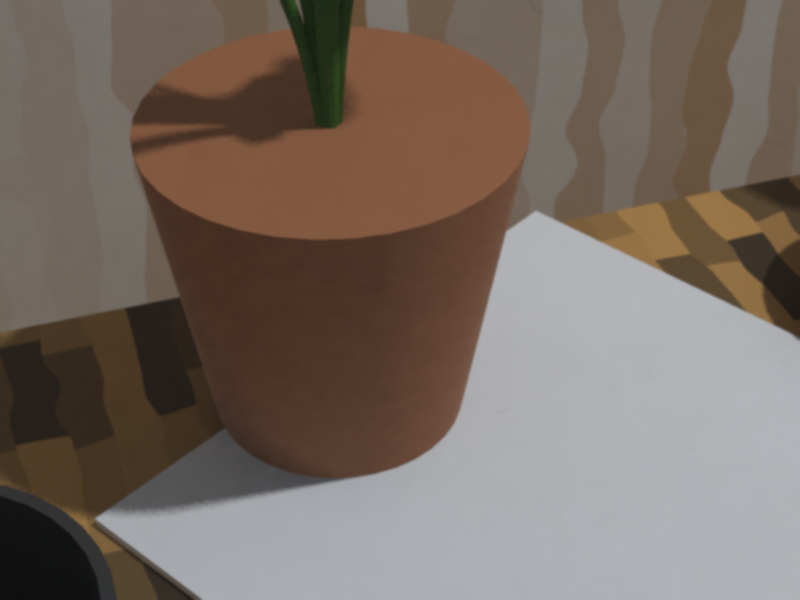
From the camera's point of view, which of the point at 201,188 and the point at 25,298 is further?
the point at 25,298

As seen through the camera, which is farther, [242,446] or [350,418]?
[242,446]

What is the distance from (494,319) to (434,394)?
0.255 ft

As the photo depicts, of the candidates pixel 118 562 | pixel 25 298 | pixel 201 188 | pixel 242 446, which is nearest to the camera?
pixel 201 188

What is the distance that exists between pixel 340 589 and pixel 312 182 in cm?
11.5

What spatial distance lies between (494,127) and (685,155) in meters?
0.367

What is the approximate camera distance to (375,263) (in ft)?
1.345

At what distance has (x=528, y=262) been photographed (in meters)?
0.562

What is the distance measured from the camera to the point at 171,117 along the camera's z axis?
0.447 metres

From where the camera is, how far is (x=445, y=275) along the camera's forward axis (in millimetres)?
426

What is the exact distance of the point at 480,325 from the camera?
473mm

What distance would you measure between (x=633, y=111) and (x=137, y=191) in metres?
0.241

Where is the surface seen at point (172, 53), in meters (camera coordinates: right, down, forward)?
(-0.096, -0.104, 0.665)

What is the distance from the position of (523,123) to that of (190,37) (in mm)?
258

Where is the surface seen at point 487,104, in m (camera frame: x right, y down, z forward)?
(0.025, -0.056, 0.453)

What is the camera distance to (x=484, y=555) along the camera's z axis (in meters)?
0.452

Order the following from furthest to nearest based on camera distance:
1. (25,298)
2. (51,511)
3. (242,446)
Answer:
1. (25,298)
2. (242,446)
3. (51,511)

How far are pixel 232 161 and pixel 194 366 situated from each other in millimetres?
112

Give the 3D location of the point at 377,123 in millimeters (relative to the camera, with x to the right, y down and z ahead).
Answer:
(-6, -50, 445)

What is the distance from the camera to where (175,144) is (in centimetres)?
43.6

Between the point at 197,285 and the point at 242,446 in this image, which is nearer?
the point at 197,285

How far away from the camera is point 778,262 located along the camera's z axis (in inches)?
22.30

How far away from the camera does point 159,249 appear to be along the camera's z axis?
723mm
